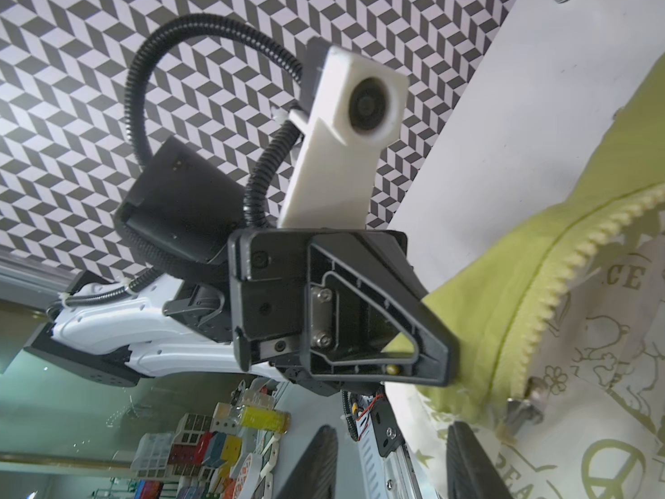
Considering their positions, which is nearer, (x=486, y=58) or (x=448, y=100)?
(x=486, y=58)

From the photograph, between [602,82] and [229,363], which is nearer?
[602,82]

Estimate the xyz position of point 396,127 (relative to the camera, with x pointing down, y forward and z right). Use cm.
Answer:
(-5.2, 13.8, 3.1)

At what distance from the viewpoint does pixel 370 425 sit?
393 mm

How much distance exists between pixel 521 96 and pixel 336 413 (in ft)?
1.675

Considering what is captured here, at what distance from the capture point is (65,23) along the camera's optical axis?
1.585ft

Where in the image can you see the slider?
[525,408]

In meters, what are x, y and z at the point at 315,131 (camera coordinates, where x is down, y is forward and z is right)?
(-0.048, 0.135, -0.006)

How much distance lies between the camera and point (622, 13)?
266 millimetres

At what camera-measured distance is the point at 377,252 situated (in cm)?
13.5

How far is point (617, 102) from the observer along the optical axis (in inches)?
9.24

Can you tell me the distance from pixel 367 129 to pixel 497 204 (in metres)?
0.258

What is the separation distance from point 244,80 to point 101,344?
1.339 ft

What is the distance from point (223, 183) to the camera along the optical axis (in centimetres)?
19.9

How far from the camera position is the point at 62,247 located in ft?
1.997

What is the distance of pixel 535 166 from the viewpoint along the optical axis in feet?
0.964

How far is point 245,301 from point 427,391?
0.281 feet

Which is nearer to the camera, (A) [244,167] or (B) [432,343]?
(B) [432,343]
